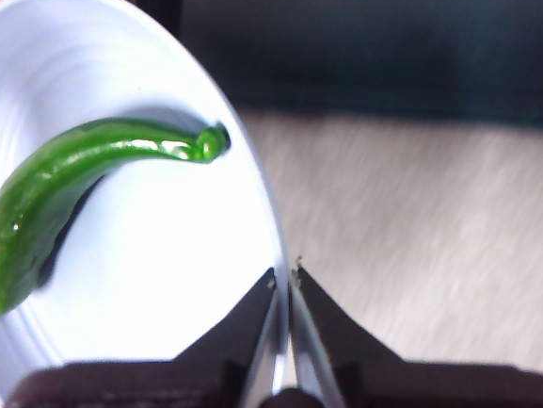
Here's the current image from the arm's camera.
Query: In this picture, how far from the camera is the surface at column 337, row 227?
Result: 0.230m
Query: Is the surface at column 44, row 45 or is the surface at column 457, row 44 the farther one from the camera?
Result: the surface at column 457, row 44
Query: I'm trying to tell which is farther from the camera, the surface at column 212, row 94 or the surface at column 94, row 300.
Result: the surface at column 94, row 300
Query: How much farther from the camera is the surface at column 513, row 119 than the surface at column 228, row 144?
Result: 0.036m
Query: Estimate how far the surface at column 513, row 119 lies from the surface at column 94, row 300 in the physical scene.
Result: 0.203m
